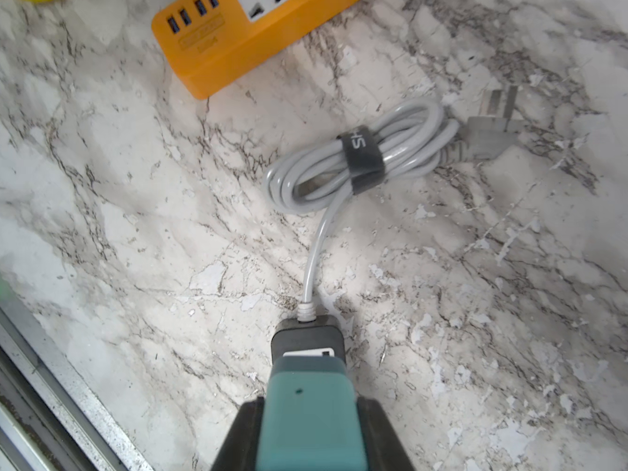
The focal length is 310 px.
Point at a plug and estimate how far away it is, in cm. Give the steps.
Location: (485, 144)
Edges: (470, 117), (512, 145)
Size in the image = sqrt((512 - 470)**2 + (145 - 117)**2) = 50 px
Real size ~ 3.8 cm
Distance from the camera = focal length * real size / size in the image = 310 * 3.8 / 50 = 23.6 cm
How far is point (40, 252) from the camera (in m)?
0.24
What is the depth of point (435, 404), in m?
0.23
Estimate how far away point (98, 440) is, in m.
0.26
